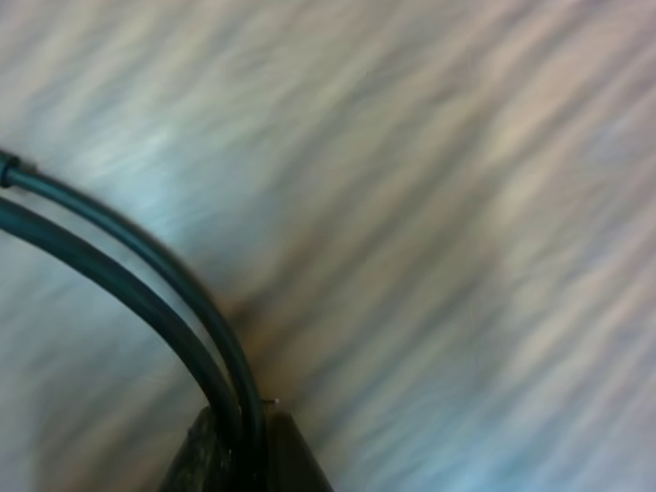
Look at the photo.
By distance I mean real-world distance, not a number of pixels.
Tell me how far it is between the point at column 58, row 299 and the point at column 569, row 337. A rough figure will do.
About 10 centimeters.
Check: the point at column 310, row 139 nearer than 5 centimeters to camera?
nope
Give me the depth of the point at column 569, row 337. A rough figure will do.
Maybe 11 centimeters.
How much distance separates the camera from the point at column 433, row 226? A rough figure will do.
Roughly 11 centimeters from the viewpoint.
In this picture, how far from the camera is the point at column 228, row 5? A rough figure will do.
Close to 10 centimeters.
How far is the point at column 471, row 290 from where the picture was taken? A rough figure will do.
Approximately 11 centimeters.
